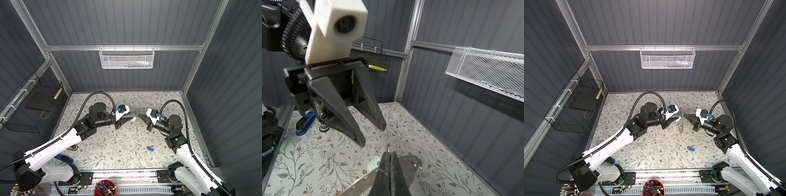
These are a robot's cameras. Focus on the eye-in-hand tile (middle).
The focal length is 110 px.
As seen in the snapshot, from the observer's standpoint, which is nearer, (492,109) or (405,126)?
(492,109)

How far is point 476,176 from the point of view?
0.489 meters

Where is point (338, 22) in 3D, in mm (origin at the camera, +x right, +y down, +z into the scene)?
(-46, -60, 91)

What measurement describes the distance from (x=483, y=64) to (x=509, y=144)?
0.298 meters

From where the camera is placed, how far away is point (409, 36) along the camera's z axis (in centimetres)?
80.2

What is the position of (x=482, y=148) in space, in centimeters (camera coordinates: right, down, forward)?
(39.5, 21.0, 50.4)

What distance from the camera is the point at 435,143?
0.611m

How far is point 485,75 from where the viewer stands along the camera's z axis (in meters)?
0.388

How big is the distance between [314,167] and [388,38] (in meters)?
0.751

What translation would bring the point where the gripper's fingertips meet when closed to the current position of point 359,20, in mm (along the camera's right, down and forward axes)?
(-28, -115, 3)

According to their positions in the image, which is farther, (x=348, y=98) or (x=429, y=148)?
(x=429, y=148)

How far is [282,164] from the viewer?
14.52 inches

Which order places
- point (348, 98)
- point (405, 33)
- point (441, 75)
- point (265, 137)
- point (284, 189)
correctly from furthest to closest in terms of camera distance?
point (405, 33) → point (441, 75) → point (265, 137) → point (284, 189) → point (348, 98)

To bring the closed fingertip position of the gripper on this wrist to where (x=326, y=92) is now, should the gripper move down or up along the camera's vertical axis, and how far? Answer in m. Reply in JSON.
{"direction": "up", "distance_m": 0.054}

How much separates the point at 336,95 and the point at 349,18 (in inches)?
2.82

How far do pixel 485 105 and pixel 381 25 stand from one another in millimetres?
693

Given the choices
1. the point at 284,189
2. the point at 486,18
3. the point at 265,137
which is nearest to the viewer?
the point at 284,189

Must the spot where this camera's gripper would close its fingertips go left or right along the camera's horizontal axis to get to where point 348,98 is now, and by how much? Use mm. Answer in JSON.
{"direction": "left", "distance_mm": 66}

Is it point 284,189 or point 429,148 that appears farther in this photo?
point 429,148

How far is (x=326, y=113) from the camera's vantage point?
0.144 m

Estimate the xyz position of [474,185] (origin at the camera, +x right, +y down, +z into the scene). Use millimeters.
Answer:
(322, 325, 453)

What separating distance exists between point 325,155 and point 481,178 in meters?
0.671

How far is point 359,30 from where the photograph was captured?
0.110 metres

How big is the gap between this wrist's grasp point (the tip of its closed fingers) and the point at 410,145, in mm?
509

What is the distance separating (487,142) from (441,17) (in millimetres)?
636

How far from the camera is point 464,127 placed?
56.5 centimetres

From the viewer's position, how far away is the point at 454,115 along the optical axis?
601mm
